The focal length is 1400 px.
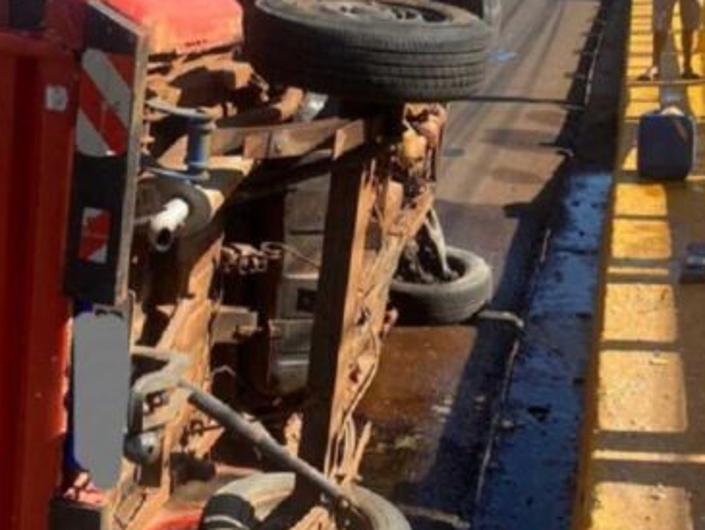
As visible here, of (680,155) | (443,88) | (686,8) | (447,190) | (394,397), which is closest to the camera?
(443,88)

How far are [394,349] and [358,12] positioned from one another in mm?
3108

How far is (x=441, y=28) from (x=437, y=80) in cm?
15

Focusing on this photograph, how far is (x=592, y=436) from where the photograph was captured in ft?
16.5

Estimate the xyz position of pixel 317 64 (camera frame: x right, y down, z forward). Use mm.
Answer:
(-94, -534, 3762)

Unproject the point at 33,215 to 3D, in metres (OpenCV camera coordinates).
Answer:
(-0.75, -0.12, 3.26)

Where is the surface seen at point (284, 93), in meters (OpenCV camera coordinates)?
(-0.22, -0.56, 4.56)

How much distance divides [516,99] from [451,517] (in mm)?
10808

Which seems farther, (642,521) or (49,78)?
(642,521)

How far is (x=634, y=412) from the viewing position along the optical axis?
515cm

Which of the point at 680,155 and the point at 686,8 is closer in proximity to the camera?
the point at 680,155

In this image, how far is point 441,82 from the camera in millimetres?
3913

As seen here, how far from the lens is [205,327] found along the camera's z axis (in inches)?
170

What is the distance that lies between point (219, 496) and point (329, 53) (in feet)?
4.54

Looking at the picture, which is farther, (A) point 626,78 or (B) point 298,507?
(A) point 626,78

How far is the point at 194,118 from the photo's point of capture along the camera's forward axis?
11.0 ft

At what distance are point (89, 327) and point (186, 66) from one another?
1070mm

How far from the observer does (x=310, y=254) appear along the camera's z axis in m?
4.85

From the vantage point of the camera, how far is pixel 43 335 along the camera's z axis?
3.27 meters

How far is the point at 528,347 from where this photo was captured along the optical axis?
7351mm

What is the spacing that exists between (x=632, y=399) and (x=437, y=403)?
1.31m

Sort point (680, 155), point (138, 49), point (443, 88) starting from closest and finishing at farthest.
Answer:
point (138, 49) < point (443, 88) < point (680, 155)

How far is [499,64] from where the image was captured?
60.8 feet
